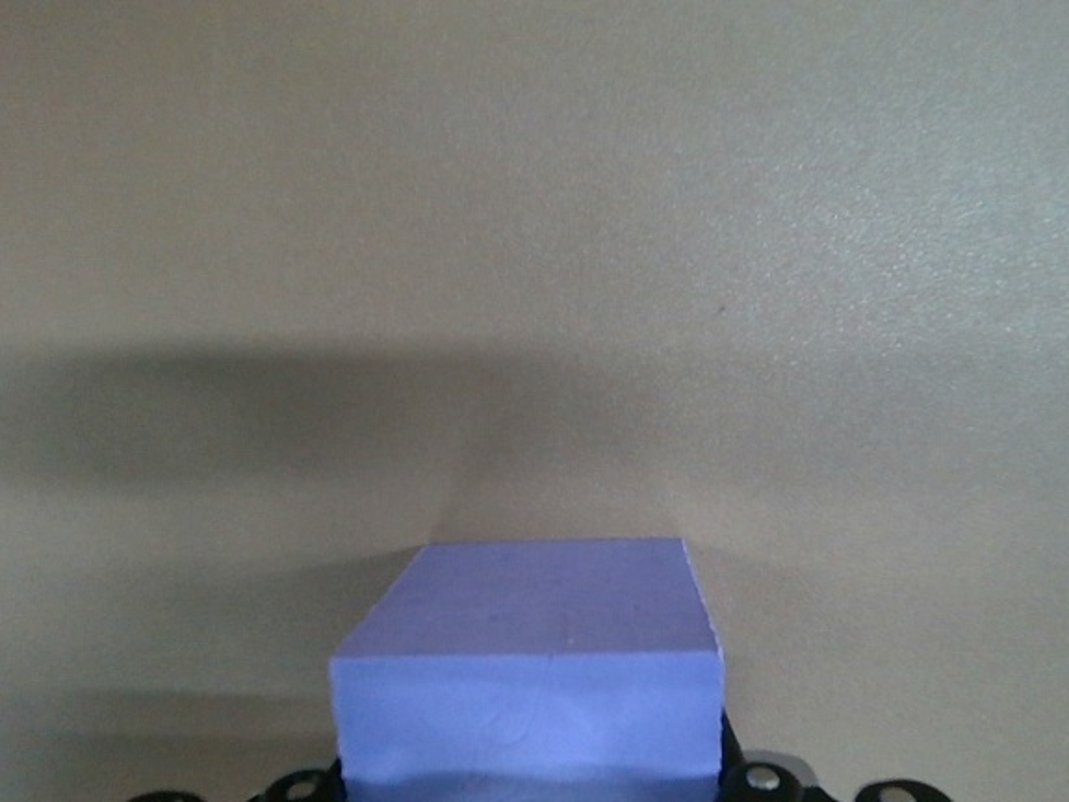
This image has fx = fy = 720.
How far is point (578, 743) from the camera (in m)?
0.105
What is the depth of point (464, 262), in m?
0.153
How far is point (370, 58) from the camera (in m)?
0.146
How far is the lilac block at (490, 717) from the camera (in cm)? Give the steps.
Real size ≈ 5.7 cm
Opposite edges: (335, 721), (720, 713)
Size in pixels = √((720 - 335)² + (721 - 713)²) = 385 px
Distance = focal length · real size / size in pixels = 720 · 5.7 / 385 = 10.7 cm
